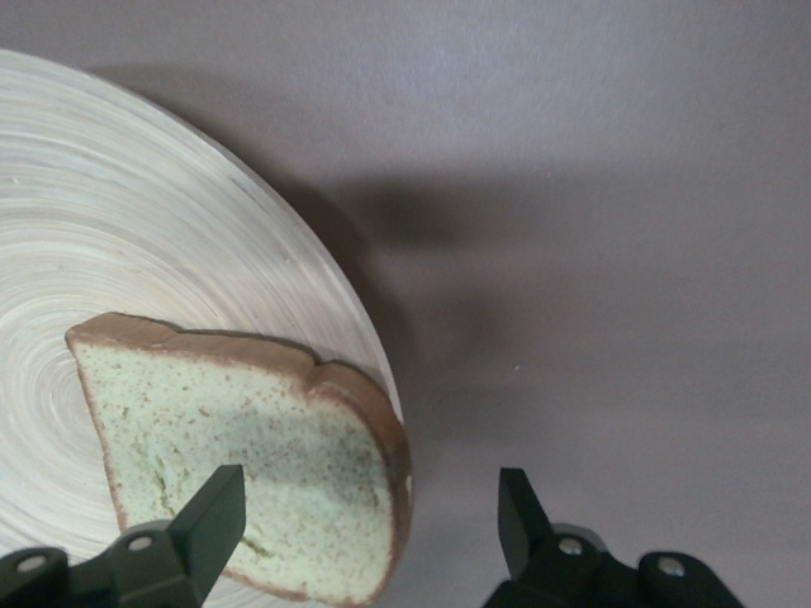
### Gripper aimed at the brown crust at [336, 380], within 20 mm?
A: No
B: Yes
A

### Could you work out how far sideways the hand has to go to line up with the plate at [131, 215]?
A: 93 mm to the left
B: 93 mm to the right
A

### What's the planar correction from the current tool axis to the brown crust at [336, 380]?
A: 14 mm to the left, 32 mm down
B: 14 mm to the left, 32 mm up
B

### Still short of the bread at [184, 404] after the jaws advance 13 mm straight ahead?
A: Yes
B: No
A

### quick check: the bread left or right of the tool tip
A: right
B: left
B

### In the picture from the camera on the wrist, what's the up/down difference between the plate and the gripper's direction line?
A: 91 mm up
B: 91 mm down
A

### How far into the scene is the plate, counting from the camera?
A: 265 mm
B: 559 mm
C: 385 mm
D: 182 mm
D

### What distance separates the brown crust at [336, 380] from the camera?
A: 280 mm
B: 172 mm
B

